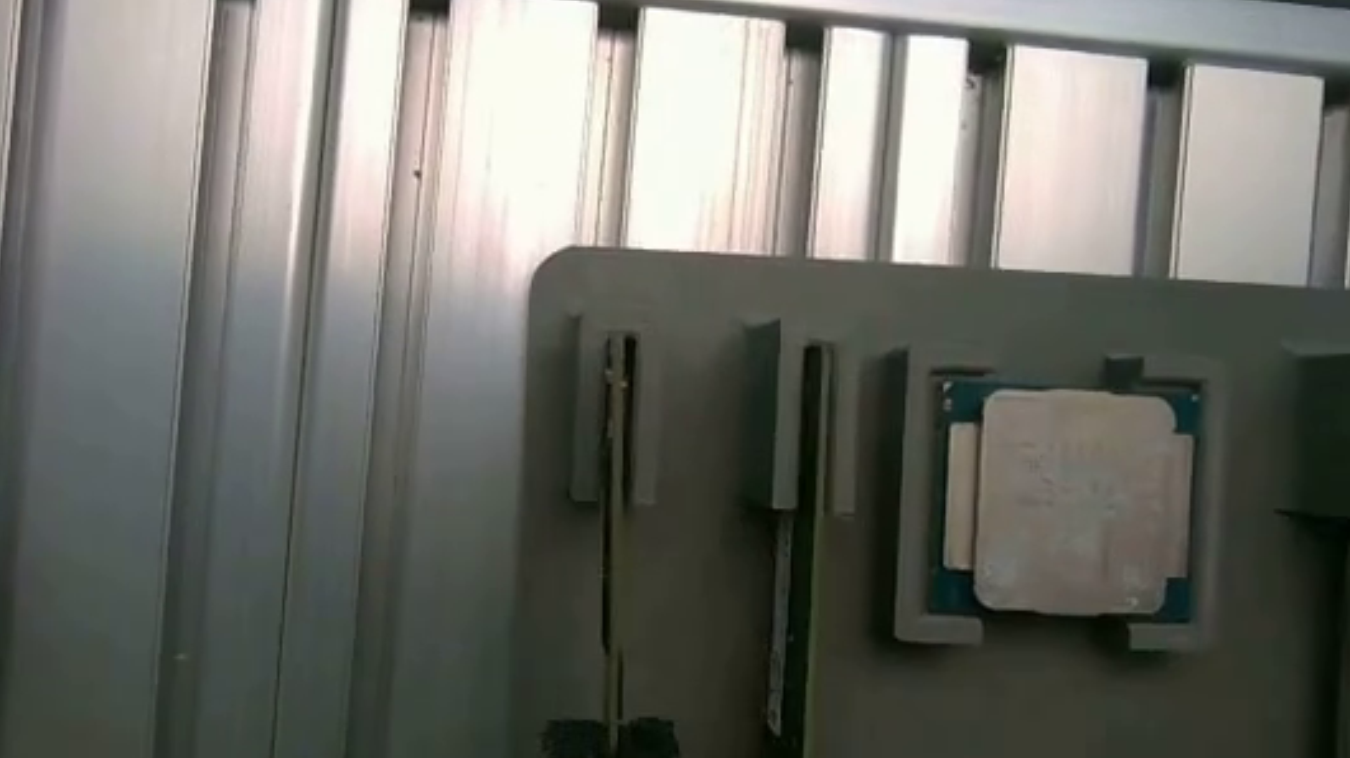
[INFO] camera depth of the square silver processor: 19.2 cm
[INFO] gripper opening for the square silver processor: 4.8 cm
